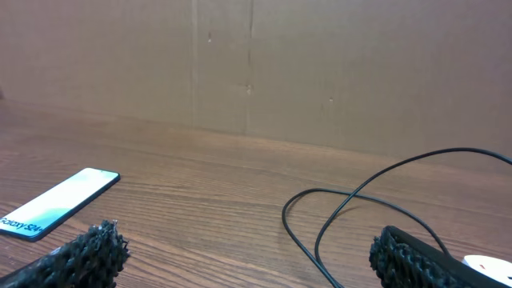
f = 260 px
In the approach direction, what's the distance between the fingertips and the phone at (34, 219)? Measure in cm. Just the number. 19.9
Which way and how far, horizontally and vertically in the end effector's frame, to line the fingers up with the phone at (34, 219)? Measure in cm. 29.7 to the left, 16.8 down
